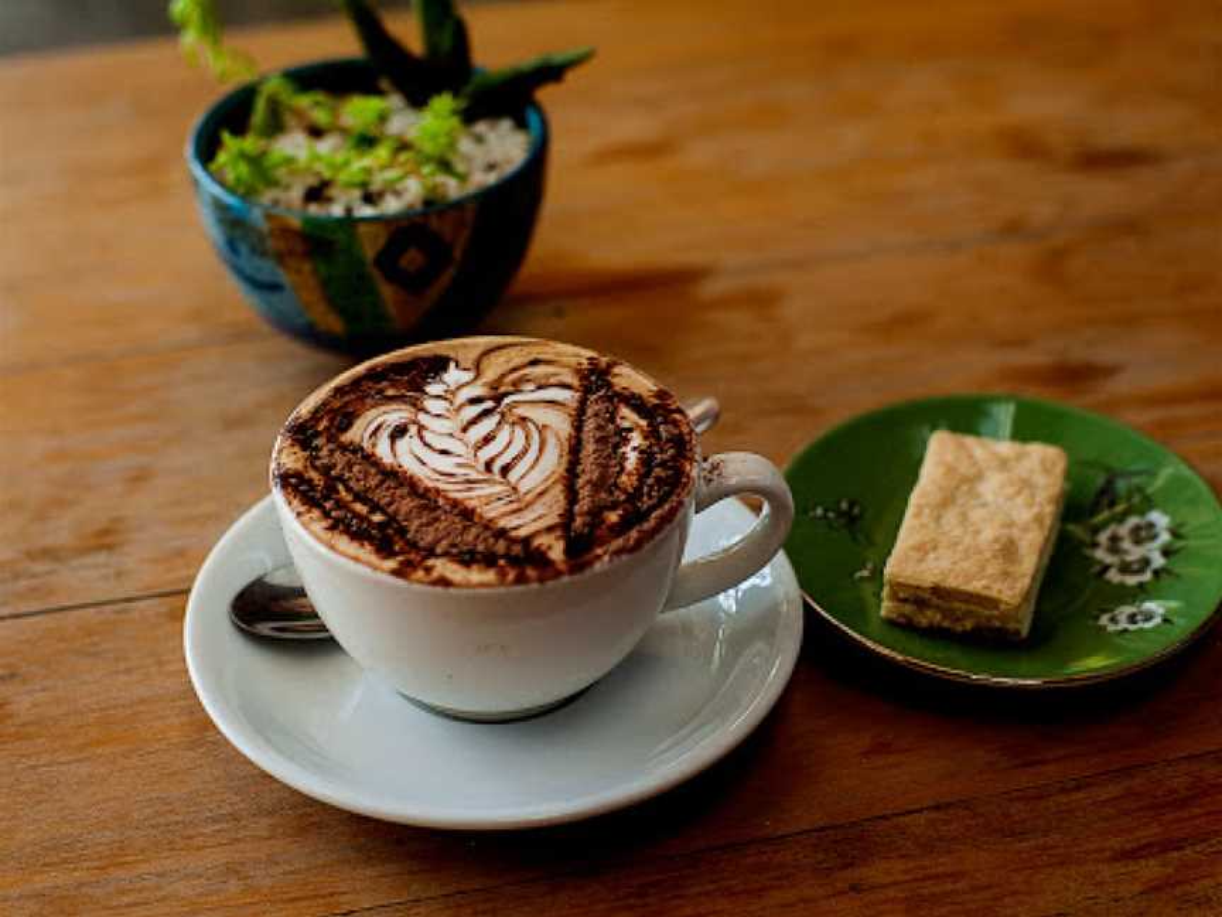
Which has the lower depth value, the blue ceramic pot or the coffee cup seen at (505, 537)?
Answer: the coffee cup
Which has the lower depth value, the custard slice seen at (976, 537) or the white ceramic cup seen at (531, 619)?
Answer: the white ceramic cup
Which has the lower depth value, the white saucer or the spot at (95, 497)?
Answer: the white saucer
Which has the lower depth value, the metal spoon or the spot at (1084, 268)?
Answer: the metal spoon
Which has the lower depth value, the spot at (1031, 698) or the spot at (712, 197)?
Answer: the spot at (1031, 698)
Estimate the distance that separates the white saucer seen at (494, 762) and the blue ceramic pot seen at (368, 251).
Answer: 18.5 cm
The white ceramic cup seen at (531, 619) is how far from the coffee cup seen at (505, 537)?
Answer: 2.0 cm
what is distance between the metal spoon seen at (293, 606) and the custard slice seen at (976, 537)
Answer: 17.4 cm
